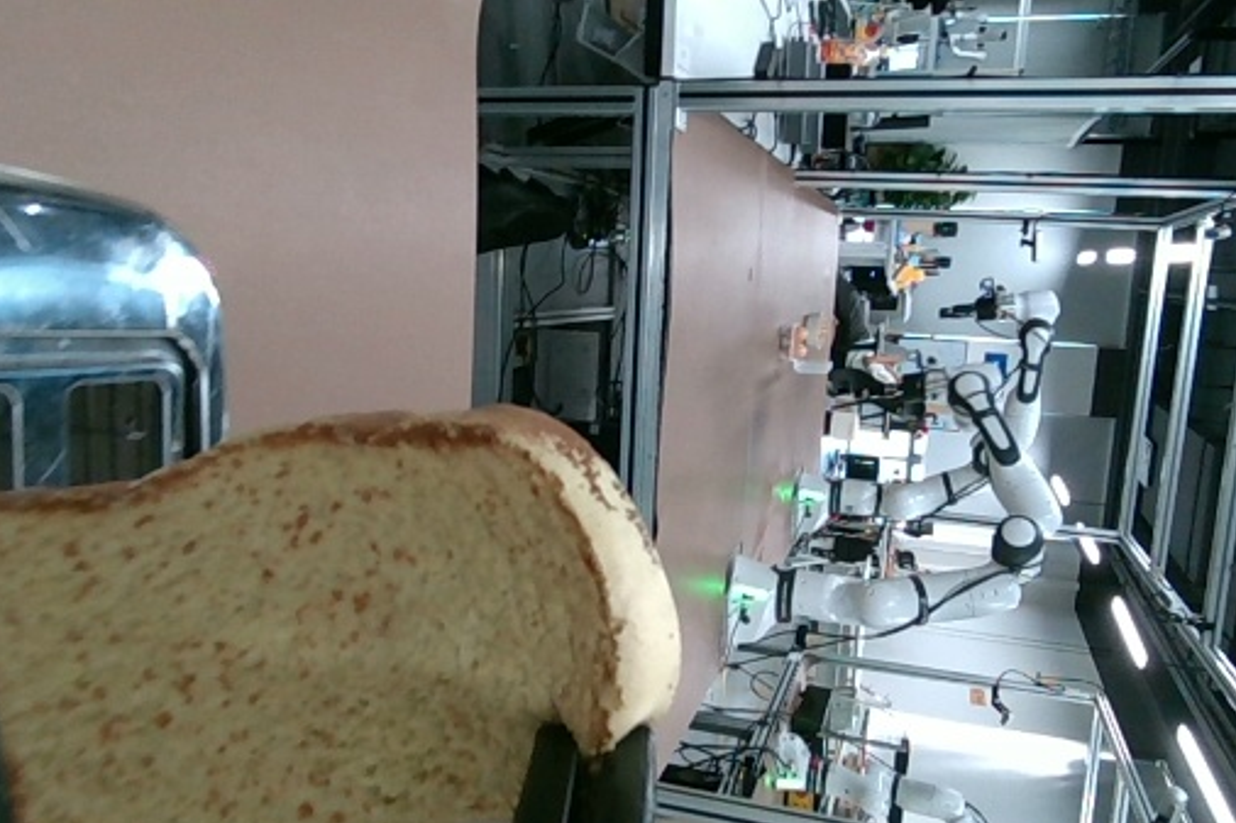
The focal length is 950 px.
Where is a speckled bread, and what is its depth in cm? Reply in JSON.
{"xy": [272, 653], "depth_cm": 15.9}
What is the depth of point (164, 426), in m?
0.30
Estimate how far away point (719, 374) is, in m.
1.80
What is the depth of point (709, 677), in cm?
198.9
